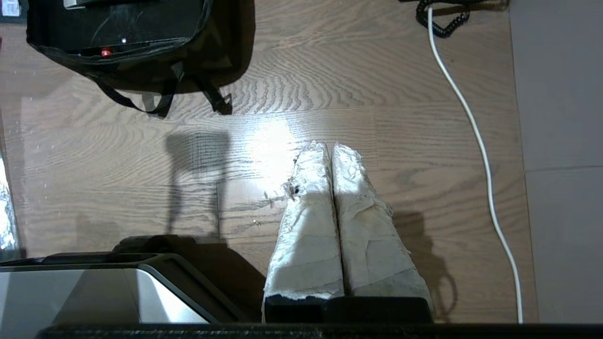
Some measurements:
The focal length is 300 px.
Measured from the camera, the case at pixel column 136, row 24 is 0.48 meters away.
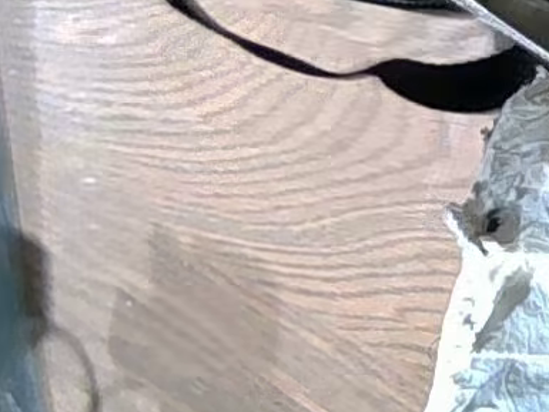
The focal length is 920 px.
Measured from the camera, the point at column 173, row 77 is 0.45 meters away.
